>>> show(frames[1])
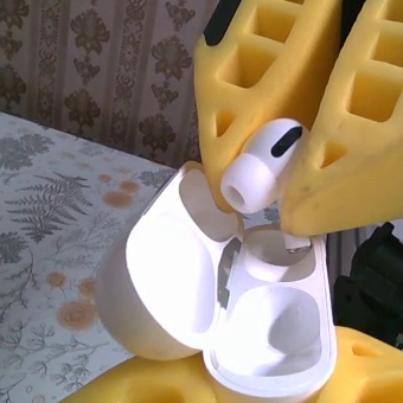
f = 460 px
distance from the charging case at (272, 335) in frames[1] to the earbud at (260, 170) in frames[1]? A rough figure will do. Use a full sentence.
distance from the charging case at (272, 335) in frames[1] to the earbud at (260, 170) in frames[1] is roughly 32 mm
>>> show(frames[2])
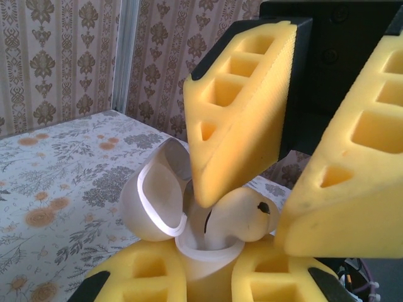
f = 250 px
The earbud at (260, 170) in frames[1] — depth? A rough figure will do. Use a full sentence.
The distance between the camera and the earbud at (260, 170) in frames[1] comes out to 94 mm.
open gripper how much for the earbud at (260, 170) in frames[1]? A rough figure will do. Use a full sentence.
To fit around the earbud at (260, 170) in frames[1], the fingers should spread 11 mm.
